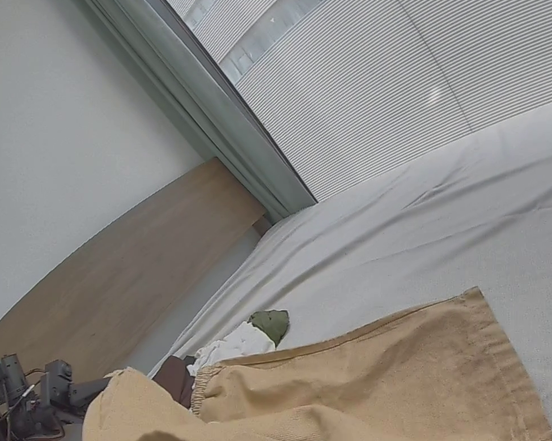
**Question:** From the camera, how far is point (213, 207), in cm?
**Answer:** Around 141.1 cm

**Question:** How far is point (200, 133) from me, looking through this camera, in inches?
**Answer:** Around 58.4 in

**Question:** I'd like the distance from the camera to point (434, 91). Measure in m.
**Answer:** Around 0.995 m

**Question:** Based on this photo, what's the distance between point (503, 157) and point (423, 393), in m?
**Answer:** Around 0.597 m

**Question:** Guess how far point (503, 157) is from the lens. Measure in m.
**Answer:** Around 0.560 m

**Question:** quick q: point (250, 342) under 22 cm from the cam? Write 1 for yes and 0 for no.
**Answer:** 0

